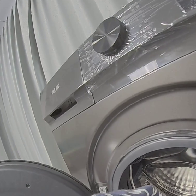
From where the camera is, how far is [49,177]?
263 millimetres

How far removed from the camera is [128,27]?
19.3 centimetres

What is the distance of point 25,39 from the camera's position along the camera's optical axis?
1.492 meters

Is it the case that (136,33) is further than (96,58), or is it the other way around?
(96,58)

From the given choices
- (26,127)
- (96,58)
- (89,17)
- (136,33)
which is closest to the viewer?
(136,33)

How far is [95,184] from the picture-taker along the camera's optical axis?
30.3cm

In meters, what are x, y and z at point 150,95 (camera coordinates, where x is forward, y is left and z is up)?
(0.188, -0.074, 0.005)

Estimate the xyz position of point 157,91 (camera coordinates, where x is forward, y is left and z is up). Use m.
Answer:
(0.177, -0.082, 0.012)

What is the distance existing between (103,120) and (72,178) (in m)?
0.170

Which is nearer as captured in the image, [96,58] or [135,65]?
[135,65]

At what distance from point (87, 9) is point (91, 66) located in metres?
0.926

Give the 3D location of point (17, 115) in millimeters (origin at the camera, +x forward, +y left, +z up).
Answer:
(1644, 1037, -178)

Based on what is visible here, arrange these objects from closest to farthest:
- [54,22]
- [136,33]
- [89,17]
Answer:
[136,33]
[89,17]
[54,22]

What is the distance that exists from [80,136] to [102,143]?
6.0 cm

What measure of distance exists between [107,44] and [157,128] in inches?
5.73

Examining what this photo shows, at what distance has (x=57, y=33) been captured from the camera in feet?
3.896

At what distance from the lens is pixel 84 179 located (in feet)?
1.054

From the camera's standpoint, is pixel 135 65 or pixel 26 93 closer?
pixel 135 65

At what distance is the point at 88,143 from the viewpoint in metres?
0.285

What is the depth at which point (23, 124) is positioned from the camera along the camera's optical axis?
4.957 ft

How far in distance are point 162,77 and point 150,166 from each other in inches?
19.32

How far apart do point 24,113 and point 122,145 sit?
1479mm

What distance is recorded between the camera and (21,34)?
5.266 feet
